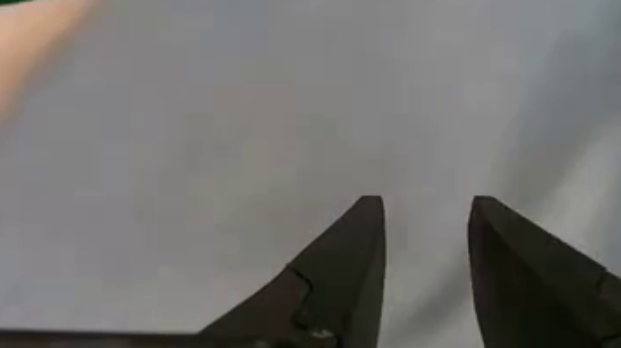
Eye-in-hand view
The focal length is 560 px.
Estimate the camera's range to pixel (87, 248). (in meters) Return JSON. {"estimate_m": 0.156}
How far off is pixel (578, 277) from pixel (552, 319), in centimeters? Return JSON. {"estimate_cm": 0.8}
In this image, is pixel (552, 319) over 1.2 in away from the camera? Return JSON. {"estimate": true}
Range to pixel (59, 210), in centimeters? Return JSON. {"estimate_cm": 15.8}
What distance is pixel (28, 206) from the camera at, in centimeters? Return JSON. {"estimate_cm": 15.9}
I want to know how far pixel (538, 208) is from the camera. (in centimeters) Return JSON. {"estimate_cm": 16.4}
